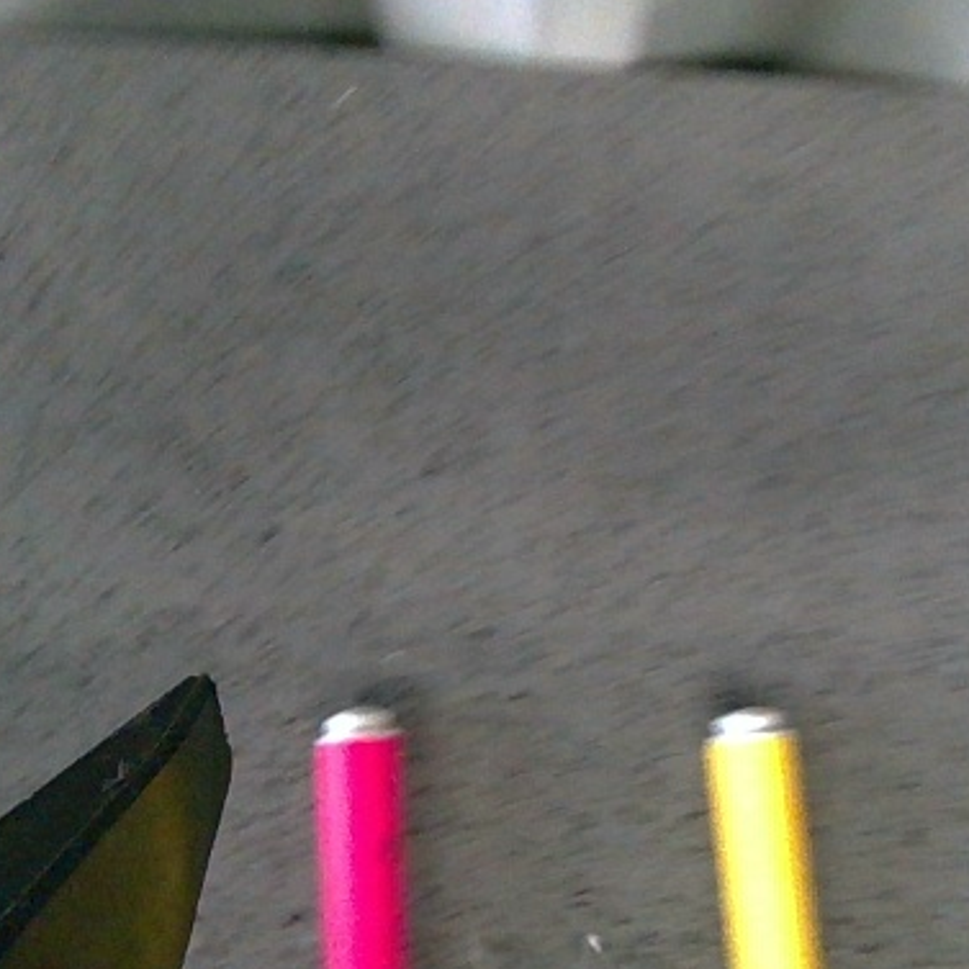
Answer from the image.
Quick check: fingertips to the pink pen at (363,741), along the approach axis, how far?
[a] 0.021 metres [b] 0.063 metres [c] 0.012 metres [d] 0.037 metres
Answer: [b] 0.063 metres
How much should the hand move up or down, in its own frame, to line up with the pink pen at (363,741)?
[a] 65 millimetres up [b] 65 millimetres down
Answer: [b] 65 millimetres down
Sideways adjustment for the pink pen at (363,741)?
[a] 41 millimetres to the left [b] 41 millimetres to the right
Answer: [a] 41 millimetres to the left
